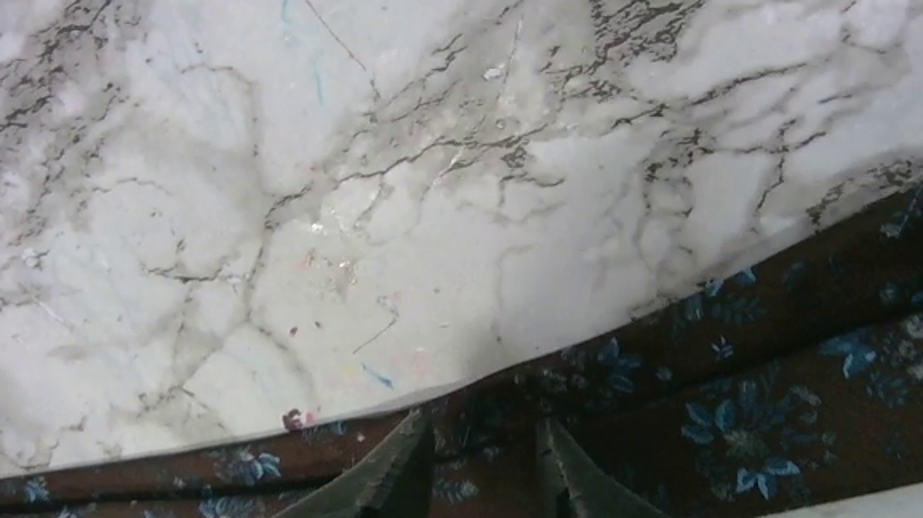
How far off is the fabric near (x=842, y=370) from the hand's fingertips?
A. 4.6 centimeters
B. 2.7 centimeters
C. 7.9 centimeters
C
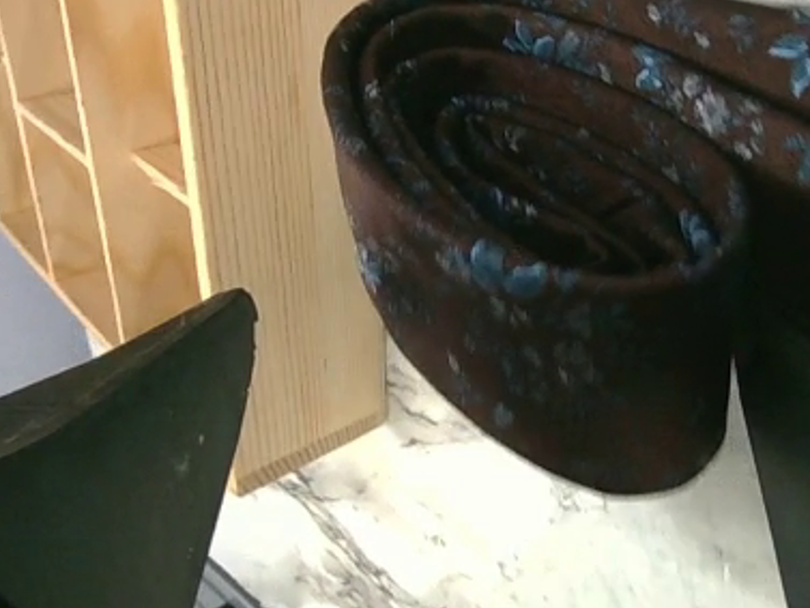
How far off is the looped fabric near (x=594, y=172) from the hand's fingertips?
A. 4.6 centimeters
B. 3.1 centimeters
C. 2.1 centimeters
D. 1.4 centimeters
B
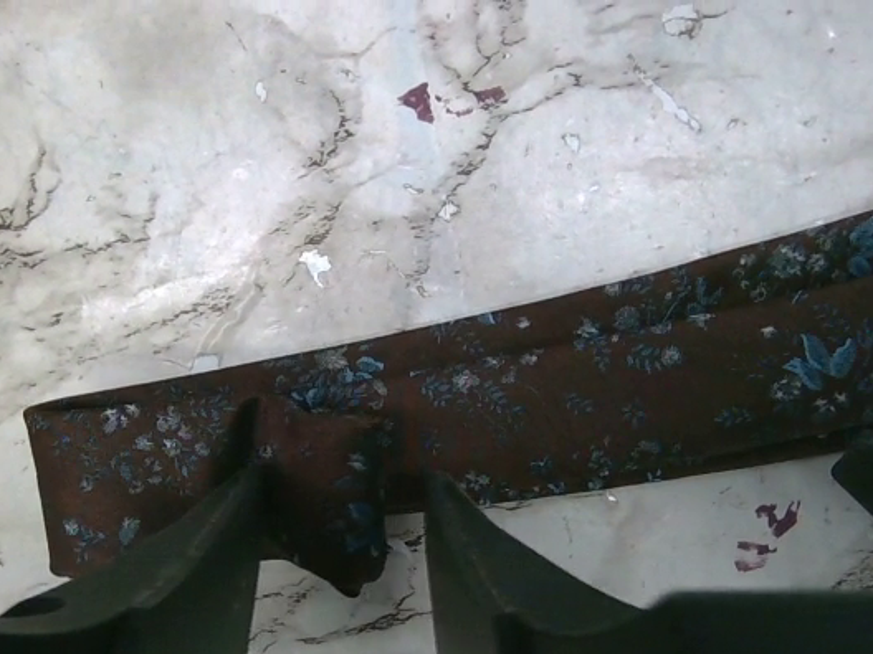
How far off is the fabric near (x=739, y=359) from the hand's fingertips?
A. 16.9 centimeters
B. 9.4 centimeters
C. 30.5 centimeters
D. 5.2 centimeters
B
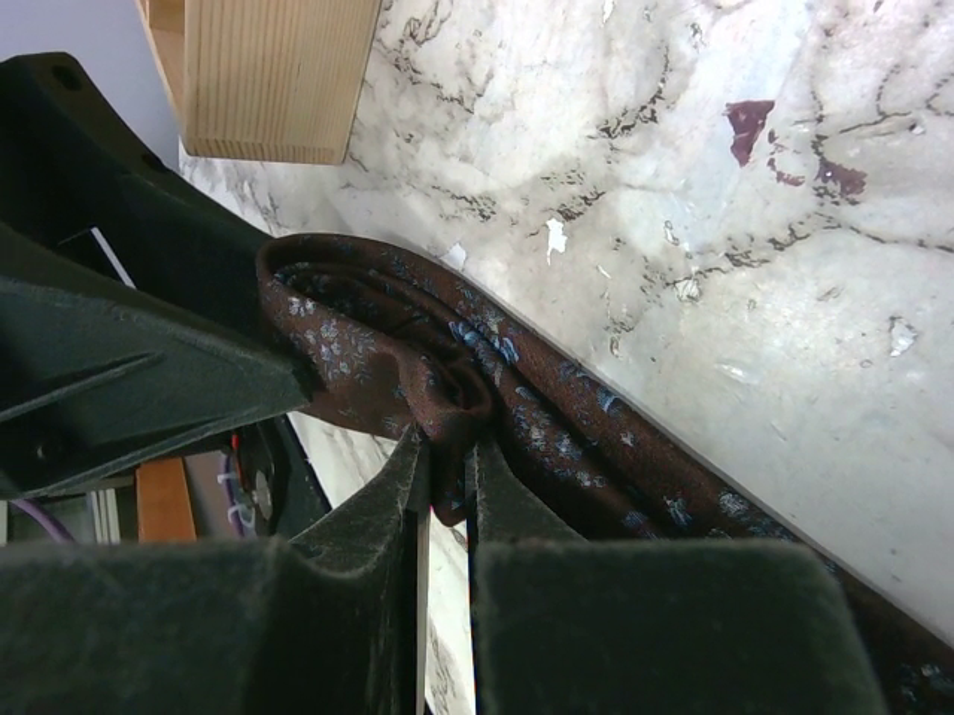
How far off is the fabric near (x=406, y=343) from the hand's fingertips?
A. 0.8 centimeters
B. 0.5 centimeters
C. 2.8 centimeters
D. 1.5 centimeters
C
